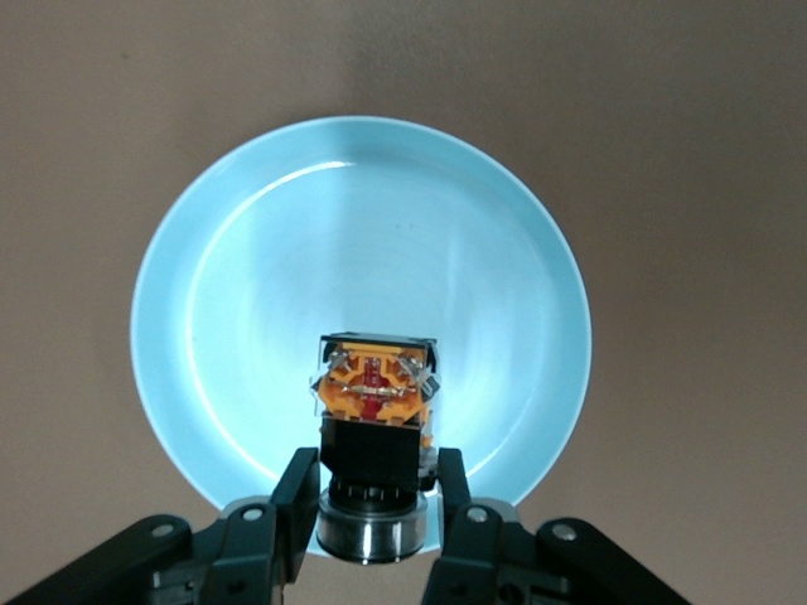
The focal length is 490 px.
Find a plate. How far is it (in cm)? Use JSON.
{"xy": [354, 223], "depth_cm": 20.0}
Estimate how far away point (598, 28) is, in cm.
19.1
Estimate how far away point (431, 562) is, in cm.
23.9
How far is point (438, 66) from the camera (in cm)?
19.4
